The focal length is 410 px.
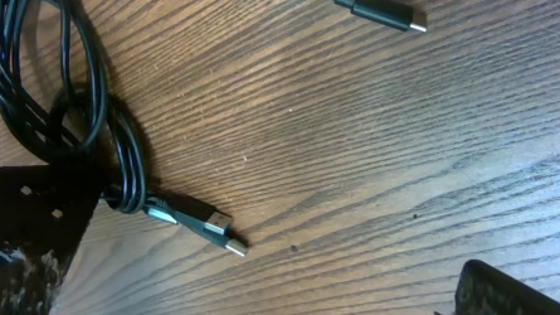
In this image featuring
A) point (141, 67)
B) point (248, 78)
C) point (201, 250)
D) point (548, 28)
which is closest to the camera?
point (548, 28)

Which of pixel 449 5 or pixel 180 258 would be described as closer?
pixel 449 5

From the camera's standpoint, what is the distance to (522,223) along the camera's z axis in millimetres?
184

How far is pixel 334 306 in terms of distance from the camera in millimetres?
254

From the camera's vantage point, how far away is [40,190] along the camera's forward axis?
0.716ft

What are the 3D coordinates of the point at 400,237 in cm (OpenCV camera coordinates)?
(6.0, 4.0, 21.1)

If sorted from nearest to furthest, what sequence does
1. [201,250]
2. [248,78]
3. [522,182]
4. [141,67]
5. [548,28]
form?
[548,28], [522,182], [248,78], [141,67], [201,250]

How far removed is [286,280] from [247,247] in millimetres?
31

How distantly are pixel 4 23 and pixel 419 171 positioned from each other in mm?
246

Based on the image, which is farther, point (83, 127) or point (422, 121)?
point (83, 127)

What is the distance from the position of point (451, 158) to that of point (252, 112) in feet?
0.314

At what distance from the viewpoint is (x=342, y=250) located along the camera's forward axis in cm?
23.0

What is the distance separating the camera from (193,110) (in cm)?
22.3

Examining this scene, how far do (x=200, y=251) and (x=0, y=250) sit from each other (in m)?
0.129

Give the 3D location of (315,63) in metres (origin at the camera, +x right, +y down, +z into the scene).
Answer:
(0.016, -0.042, 0.183)

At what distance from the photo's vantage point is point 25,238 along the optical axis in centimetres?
18.3

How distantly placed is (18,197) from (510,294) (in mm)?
214

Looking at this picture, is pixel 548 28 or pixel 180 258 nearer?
pixel 548 28

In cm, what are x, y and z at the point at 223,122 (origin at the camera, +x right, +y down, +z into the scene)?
(-3.1, -1.9, 21.9)

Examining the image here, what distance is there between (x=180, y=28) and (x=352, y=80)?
0.090 m

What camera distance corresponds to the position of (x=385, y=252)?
21.9 cm

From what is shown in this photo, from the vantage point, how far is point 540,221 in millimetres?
180

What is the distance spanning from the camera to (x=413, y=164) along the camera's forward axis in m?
0.189
